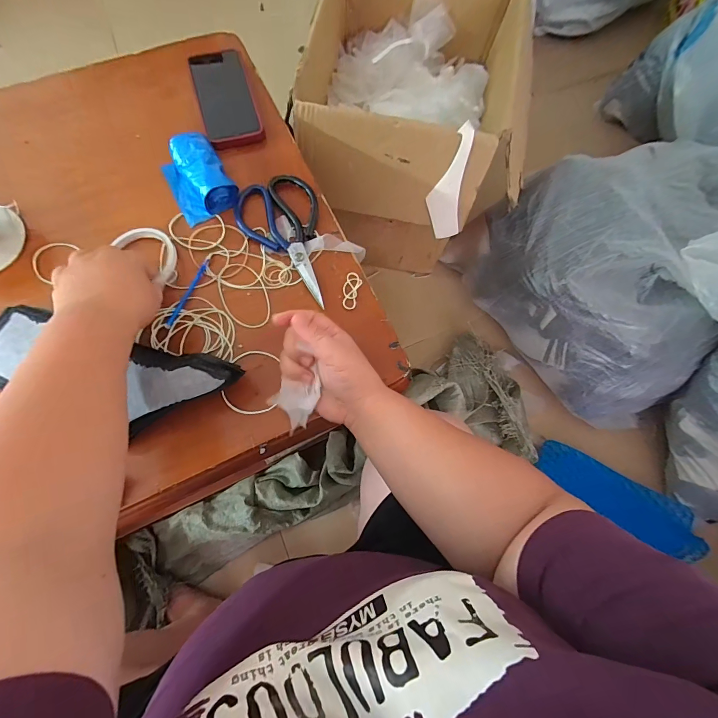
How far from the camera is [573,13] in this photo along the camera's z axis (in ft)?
3.56

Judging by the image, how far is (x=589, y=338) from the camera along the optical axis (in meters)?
0.64

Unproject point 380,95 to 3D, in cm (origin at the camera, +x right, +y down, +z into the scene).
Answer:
(4.3, -52.8, 69.6)

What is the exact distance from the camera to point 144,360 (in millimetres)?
344

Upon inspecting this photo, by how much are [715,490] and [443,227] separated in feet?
2.38

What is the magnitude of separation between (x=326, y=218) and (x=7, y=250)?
0.40 m

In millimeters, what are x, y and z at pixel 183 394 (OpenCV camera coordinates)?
(-168, 34, 334)

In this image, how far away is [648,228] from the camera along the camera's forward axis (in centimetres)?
61.2

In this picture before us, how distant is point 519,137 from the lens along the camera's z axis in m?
0.68

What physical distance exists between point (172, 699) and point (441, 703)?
20.4 cm

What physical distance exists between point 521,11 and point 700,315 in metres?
0.60

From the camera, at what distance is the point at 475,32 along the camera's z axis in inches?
28.44

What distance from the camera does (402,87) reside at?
0.68 metres

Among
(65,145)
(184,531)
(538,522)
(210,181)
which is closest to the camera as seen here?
(538,522)

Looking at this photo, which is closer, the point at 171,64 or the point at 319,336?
the point at 319,336

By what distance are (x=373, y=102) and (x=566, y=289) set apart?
520 mm

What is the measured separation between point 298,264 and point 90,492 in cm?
30.8

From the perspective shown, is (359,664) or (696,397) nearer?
(359,664)

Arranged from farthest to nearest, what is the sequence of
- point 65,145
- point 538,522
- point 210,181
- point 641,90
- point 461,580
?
point 641,90
point 65,145
point 210,181
point 538,522
point 461,580

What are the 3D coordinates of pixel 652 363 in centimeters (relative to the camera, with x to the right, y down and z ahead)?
(53.0, 0.8, 63.2)

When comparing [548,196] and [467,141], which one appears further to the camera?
[548,196]

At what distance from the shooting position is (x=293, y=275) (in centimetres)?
43.8

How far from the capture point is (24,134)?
475mm
